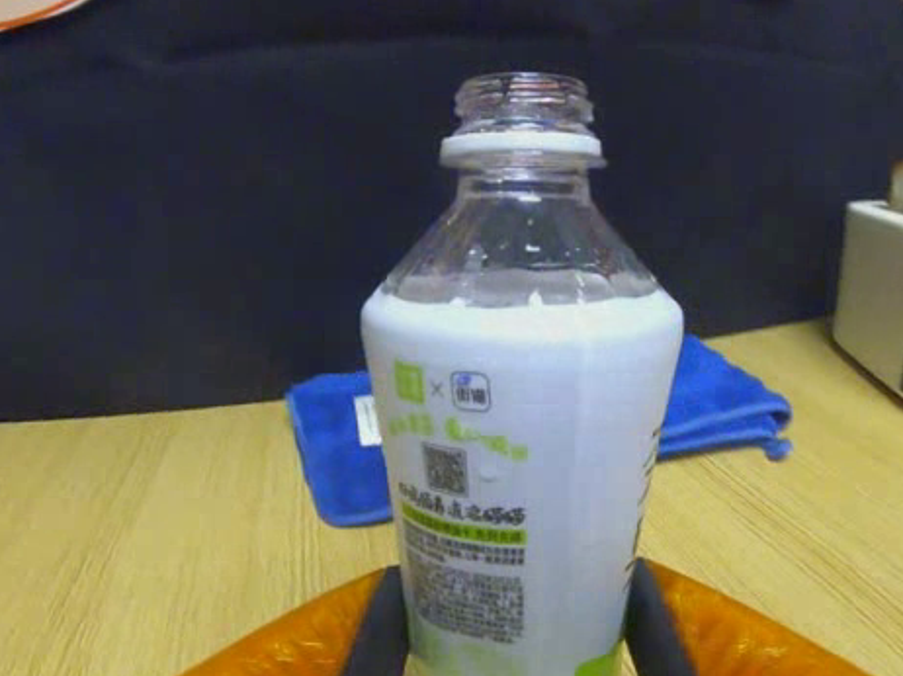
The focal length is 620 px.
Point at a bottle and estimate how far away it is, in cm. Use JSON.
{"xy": [524, 327], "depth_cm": 9.1}
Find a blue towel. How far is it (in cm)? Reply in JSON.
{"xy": [724, 409], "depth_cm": 35.3}
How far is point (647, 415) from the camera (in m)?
0.104
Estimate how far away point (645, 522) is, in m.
0.283
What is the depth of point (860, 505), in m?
0.270
